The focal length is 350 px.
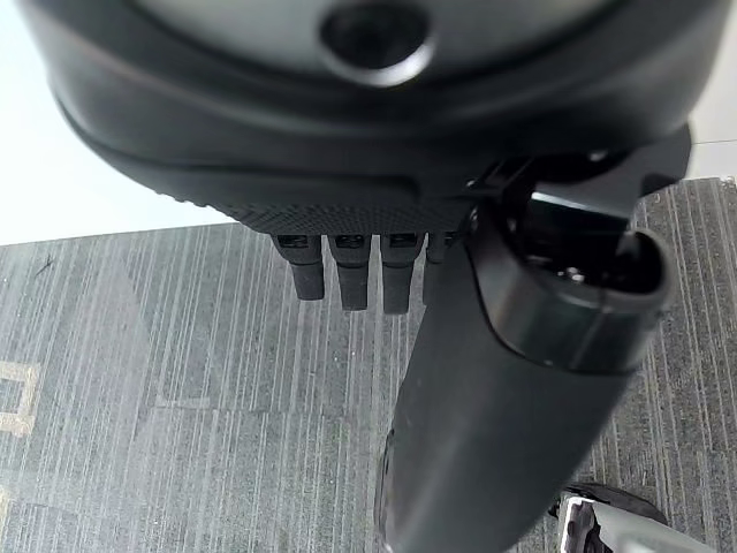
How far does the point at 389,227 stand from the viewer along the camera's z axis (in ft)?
0.268

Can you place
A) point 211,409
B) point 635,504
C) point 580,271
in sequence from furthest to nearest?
point 211,409
point 635,504
point 580,271

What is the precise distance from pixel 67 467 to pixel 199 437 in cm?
31.5

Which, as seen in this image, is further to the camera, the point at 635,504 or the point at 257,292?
the point at 257,292

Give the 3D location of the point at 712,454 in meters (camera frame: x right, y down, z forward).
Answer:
(0.462, 0.230, 0.479)

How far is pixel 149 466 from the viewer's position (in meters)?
0.644

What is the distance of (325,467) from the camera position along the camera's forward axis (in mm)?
578

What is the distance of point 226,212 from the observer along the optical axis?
2.97 inches

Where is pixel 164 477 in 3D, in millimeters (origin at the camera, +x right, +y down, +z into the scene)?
(-400, 340, 632)

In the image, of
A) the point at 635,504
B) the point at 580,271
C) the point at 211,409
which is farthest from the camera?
the point at 211,409

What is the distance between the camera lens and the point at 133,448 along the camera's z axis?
2.162 feet

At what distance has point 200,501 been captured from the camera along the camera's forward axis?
60.7 centimetres

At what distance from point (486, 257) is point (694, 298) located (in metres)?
0.656

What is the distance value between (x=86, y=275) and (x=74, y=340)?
14.4cm

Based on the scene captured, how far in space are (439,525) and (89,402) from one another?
89.3 cm

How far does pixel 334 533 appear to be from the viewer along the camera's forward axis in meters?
0.555

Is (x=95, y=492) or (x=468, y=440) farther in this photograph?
(x=95, y=492)

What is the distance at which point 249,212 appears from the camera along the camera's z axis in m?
0.077

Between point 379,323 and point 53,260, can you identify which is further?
point 53,260

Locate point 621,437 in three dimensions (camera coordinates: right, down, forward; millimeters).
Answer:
(350, 216, 510)

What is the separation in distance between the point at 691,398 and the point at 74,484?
1.094 meters

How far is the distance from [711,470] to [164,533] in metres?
0.875

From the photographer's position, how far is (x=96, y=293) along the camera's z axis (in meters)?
0.762
